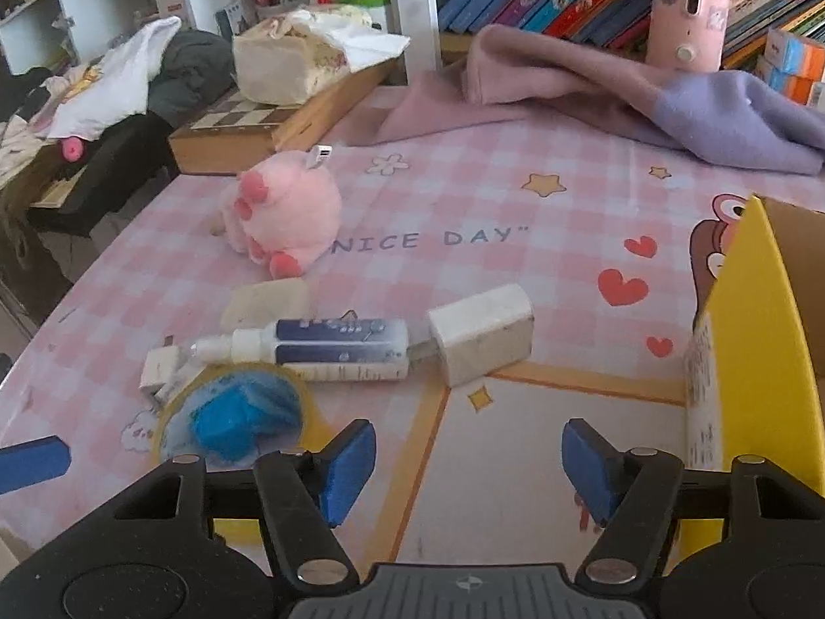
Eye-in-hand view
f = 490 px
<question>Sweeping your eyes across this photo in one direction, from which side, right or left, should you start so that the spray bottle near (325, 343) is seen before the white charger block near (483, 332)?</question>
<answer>left</answer>
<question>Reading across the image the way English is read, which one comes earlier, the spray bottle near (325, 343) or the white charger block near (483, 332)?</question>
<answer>the spray bottle</answer>
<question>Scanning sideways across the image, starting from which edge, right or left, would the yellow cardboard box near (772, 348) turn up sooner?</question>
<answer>right</answer>
